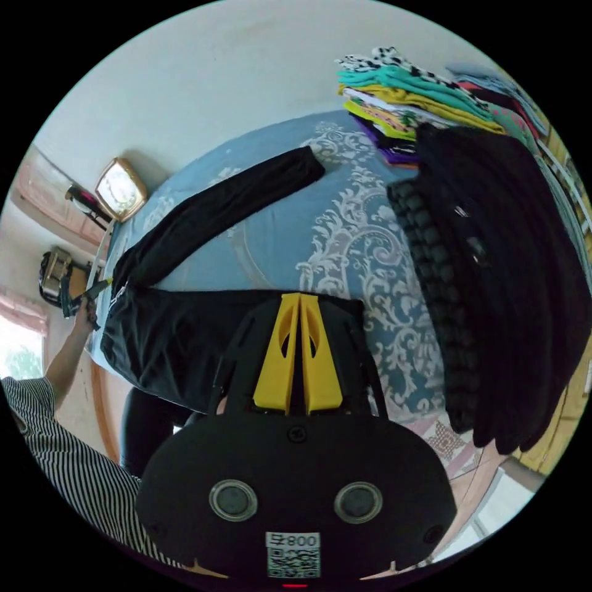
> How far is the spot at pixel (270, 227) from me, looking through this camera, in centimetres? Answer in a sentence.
From the lens, the spot at pixel (270, 227) is about 29.1 centimetres away.
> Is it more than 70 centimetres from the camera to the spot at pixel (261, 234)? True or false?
False
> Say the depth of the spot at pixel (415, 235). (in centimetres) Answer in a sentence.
The depth of the spot at pixel (415, 235) is 17.3 centimetres.
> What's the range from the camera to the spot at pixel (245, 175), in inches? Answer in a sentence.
The camera is separated from the spot at pixel (245, 175) by 14.0 inches.
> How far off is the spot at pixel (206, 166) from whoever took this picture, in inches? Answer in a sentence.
The spot at pixel (206, 166) lies at roughly 18.0 inches from the camera.
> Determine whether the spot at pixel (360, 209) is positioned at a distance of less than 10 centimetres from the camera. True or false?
False
